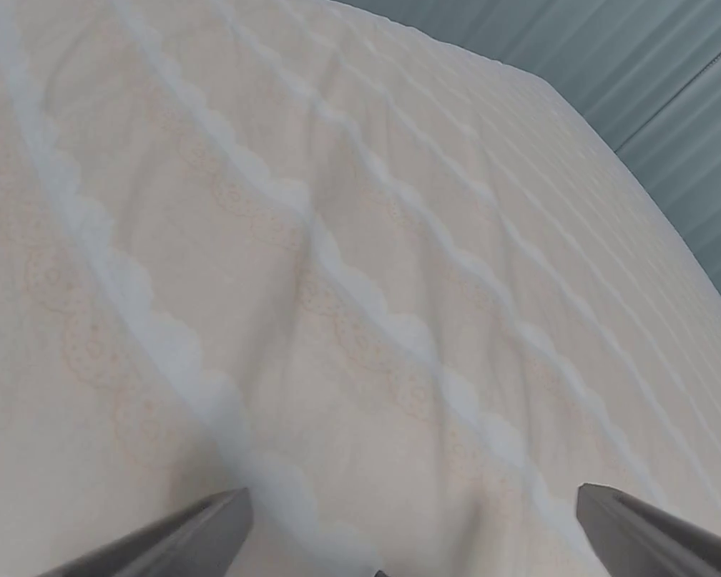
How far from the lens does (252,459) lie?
0.10m

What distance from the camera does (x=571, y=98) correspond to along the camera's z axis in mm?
1199

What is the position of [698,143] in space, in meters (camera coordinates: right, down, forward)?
(1.161, -0.546, 0.935)

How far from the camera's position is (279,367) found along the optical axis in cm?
12.0

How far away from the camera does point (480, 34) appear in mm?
1364

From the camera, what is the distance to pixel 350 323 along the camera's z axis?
143mm

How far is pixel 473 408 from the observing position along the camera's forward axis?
5.70 inches

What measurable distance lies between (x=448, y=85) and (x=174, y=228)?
0.37 meters

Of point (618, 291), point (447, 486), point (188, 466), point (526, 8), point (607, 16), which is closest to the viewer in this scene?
point (188, 466)

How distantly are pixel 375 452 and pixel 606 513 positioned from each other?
2.89 inches

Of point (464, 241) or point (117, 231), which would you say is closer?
point (117, 231)

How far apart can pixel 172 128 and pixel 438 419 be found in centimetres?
17.3

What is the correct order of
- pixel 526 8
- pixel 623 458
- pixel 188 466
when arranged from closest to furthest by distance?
pixel 188 466, pixel 623 458, pixel 526 8

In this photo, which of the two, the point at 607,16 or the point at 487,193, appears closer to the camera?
the point at 487,193

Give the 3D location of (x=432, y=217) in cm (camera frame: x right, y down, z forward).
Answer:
(4.1, -4.1, 21.1)

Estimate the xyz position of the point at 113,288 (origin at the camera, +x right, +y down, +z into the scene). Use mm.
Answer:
(-80, -1, 110)

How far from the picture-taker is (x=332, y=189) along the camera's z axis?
0.603 feet

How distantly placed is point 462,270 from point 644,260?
1.333 ft

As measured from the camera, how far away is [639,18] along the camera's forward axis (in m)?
0.93

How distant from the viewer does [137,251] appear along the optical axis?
12.1 centimetres

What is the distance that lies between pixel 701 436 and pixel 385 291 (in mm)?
347

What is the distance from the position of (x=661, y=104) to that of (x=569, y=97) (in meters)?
0.35

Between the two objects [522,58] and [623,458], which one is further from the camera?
[522,58]
